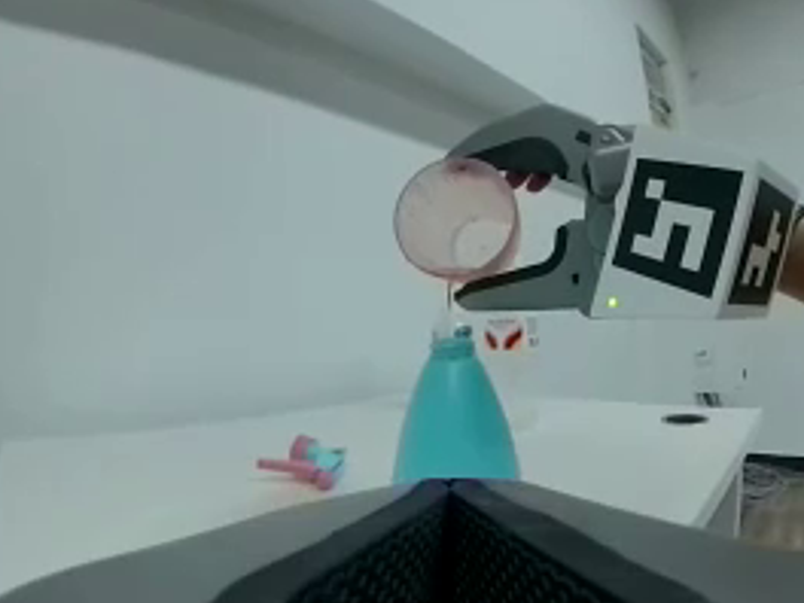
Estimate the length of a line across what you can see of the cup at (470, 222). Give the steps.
Physical size ≈ 7.7 cm
Edge pixels: (394, 222), (519, 222)
Size in the image = 519 - 394 = 125 px
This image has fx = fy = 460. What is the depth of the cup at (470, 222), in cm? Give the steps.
Depth = focal length × physical size / size in the image = 460 × 7.7 / 125 = 28.3 cm
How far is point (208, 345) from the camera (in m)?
0.658
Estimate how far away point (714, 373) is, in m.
2.254
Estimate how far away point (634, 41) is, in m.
1.843
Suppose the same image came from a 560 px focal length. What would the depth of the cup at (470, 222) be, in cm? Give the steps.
Depth = focal length × physical size / size in the image = 560 × 7.7 / 125 = 34.5 cm
